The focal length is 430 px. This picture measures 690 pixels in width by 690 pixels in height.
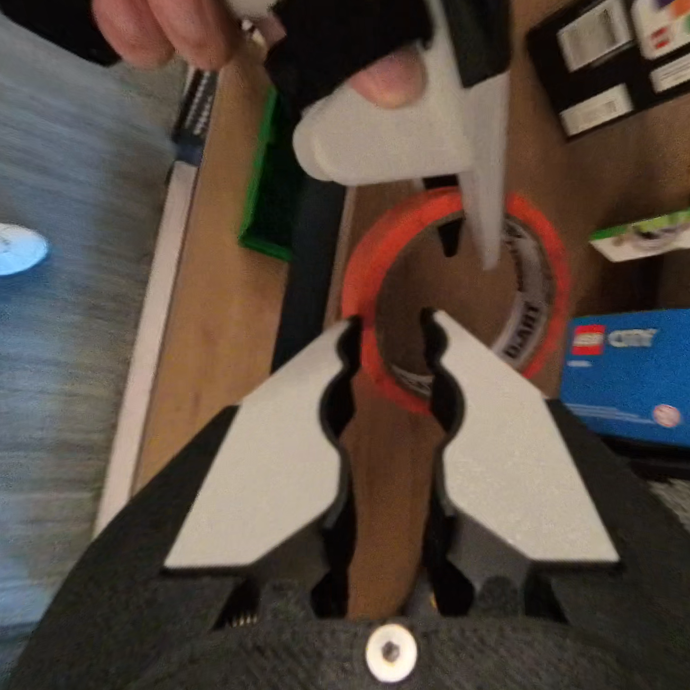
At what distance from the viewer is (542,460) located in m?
0.07

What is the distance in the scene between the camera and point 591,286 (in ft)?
0.92

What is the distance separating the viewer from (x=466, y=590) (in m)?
0.19

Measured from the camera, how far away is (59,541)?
1153 mm

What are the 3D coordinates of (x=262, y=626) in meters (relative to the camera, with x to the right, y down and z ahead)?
(-0.010, 0.035, 0.053)

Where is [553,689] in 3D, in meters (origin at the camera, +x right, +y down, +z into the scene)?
(0.023, 0.038, 0.043)

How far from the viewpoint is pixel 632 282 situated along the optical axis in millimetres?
306

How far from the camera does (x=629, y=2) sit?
201 mm

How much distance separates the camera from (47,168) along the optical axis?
116.3 cm

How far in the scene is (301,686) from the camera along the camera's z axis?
1.86 inches

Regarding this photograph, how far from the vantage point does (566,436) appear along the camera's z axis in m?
0.08
